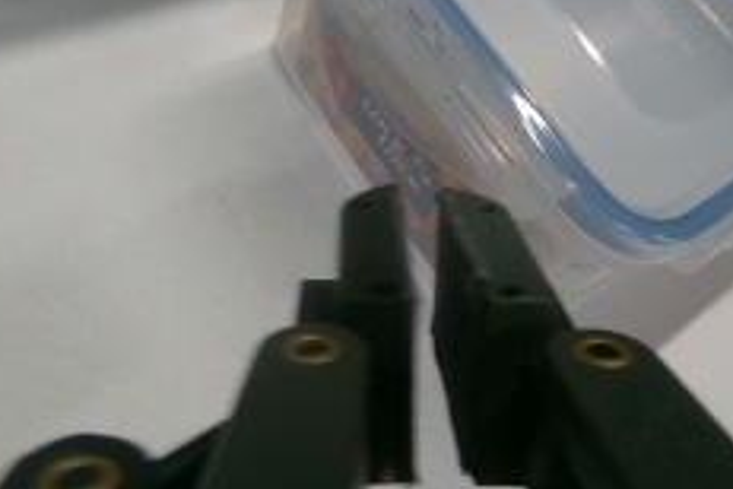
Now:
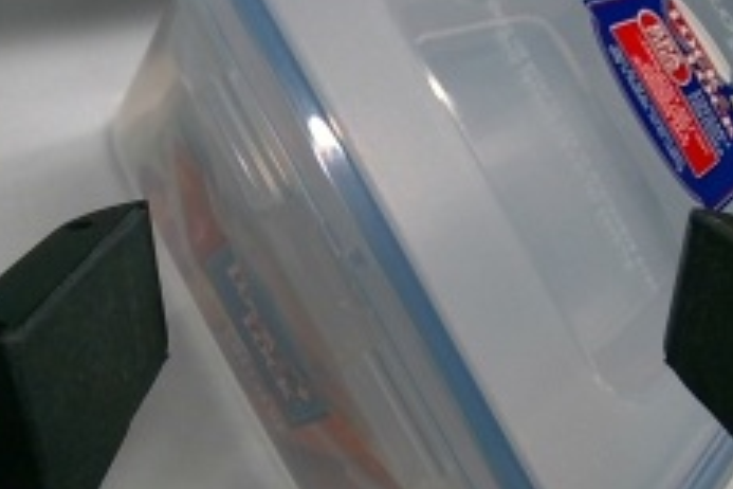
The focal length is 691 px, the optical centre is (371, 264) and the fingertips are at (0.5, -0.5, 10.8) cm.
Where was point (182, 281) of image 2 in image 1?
[334, 135]
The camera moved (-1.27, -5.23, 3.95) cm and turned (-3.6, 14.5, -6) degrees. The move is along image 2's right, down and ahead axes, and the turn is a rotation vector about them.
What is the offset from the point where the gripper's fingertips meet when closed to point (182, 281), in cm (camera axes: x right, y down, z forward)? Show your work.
Match in image 1: (334, 135)
Lens distortion: small
Without the rotation = (334, 135) rotated by (3.6, -14.5, 6) degrees = (168, 70)
Disparity in y = 70 - 281 = -211 px
Pixels from centre = 70 - 264 = -194 px
Depth = (focal length * move down - pixels from centre * move ahead) / disparity = (691 * (-5.23) - (-194) * 3.95) / (-211) = (-3613.93 - (-766.3)) / (-211) = -2847.63 / (-211) = 13.5 cm
Right of the camera = (x - centre x) * depth / focal length = (182 - 371) * 13.5 / 691 = -3.7 cm
Down from the camera = (y - centre y) * depth / focal length = (281 - 264) * 13.5 / 691 = 0.3 cm
From the fingertips = (right, down, depth) - fingertips = (-3.7, 0.3, 13.5) - (0.5, -0.5, 10.8) = (-4.2, 0.8, 2.7) cm
If I closed now, would that point be between the fingertips? no
